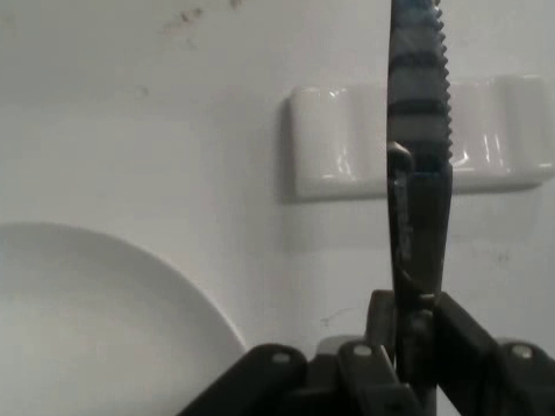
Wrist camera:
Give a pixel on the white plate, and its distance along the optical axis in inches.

x=40, y=366, 10.6in

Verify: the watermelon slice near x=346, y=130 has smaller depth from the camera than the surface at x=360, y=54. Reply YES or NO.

There isn't a watermelon slice in this view.

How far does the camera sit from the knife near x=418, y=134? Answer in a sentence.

The knife near x=418, y=134 has a depth from the camera of 6.5in.

